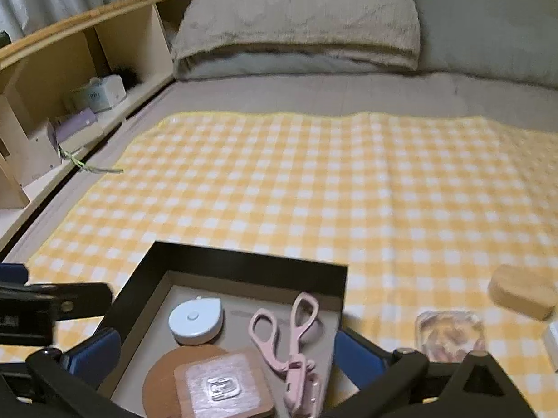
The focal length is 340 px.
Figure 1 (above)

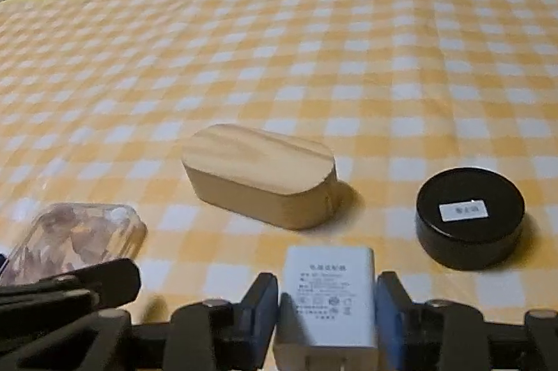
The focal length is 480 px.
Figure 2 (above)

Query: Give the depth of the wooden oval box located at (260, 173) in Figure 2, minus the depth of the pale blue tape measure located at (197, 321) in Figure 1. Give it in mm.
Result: -100 mm
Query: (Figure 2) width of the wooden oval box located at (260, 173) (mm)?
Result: 46 mm
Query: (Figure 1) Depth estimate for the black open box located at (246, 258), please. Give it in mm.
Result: 320 mm
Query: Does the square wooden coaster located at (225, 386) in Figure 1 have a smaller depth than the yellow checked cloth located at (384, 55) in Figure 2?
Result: Yes
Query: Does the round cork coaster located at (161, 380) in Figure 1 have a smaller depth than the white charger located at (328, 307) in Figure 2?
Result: No
